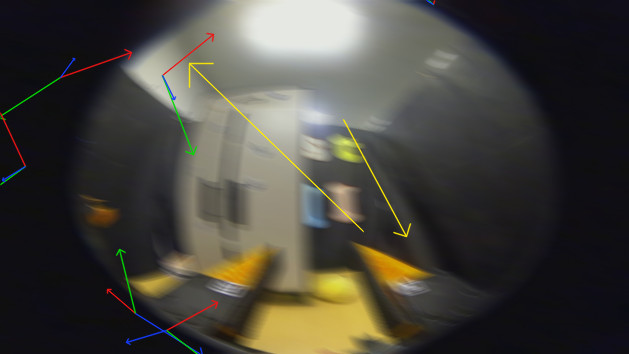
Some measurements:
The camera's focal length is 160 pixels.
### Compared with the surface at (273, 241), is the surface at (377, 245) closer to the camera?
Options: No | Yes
No

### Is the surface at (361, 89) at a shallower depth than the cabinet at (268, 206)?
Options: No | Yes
No

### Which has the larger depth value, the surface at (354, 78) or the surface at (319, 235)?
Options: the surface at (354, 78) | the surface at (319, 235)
the surface at (354, 78)

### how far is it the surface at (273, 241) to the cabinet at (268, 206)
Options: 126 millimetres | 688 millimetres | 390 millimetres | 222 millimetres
126 millimetres

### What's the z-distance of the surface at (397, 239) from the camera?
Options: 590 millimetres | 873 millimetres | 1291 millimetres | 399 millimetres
873 millimetres

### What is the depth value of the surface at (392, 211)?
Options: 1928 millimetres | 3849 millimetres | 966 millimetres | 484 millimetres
966 millimetres

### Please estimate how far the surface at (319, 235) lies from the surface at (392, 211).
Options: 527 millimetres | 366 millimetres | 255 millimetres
527 millimetres

